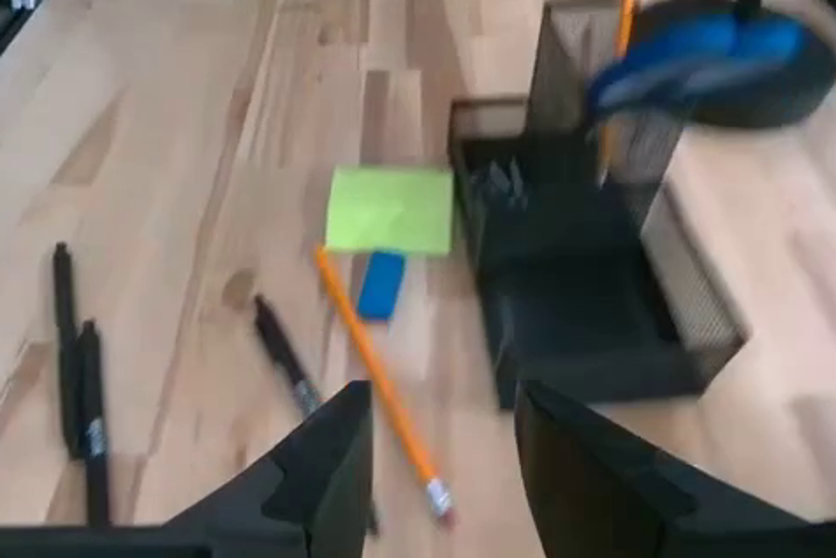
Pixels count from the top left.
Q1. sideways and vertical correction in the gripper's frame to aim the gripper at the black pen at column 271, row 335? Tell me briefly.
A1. Move 0.077 meters left and 0.066 meters down.

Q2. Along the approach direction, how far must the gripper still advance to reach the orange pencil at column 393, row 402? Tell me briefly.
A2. Looks like 0.151 meters.

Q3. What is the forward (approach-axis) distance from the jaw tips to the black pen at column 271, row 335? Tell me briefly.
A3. 0.184 meters from the fingertips.

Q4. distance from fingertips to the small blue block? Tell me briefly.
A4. About 0.214 meters from the small blue block.

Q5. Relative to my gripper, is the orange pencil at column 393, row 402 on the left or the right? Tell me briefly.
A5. Should be left.

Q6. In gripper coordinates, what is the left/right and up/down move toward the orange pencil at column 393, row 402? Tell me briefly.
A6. It's 0.012 meters left and 0.088 meters down.

